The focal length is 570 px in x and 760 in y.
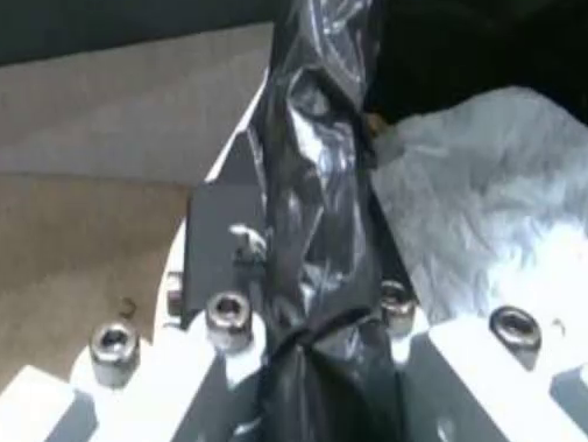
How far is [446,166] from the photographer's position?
22.9 cm

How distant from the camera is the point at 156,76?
0.495 meters

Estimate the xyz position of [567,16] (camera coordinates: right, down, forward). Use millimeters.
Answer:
(93, -53, 210)

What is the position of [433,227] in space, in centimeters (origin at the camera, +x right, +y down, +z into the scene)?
(4.9, 0.1, 21.7)

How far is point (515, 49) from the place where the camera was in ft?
0.721

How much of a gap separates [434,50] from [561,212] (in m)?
0.062

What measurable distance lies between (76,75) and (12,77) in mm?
62

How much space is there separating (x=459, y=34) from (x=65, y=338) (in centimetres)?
40.7

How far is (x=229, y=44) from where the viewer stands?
468 millimetres

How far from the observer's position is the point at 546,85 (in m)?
0.229

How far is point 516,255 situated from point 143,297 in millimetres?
381

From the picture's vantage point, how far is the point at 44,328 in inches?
19.52

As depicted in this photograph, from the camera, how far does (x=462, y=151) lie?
230 mm

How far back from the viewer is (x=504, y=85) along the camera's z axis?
23.0 centimetres

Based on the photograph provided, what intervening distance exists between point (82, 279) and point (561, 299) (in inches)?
17.01

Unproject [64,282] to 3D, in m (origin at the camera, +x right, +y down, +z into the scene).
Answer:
(-0.220, 0.046, 0.521)

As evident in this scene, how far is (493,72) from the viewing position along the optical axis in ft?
0.743

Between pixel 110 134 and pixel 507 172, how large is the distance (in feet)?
1.357
